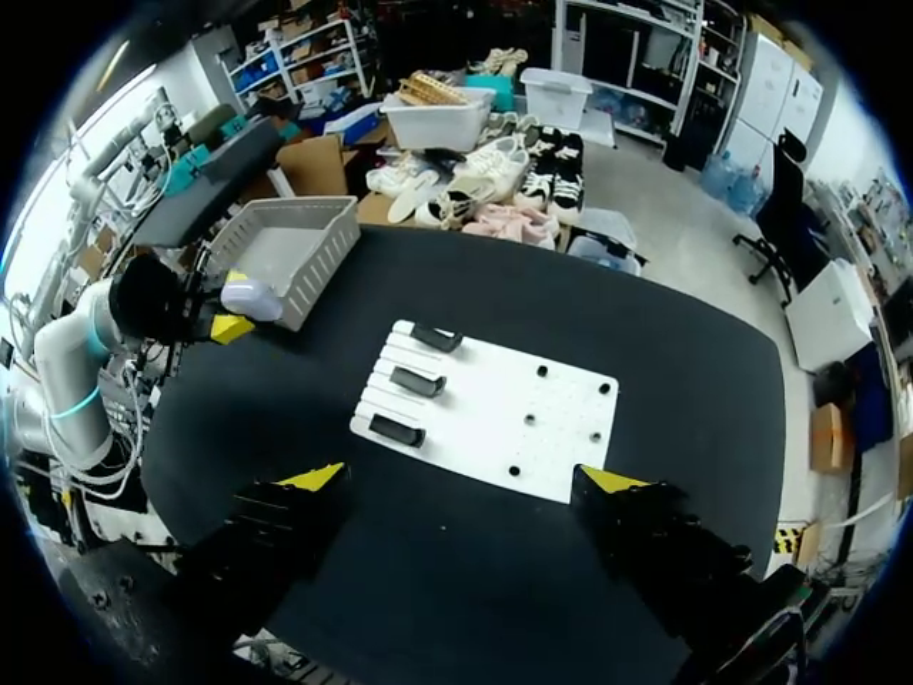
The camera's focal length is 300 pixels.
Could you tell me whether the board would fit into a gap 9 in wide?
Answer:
yes
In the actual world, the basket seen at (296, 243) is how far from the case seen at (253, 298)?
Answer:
about 16.5 in
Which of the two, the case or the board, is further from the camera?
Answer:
the board
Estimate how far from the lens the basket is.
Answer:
about 20.1 in
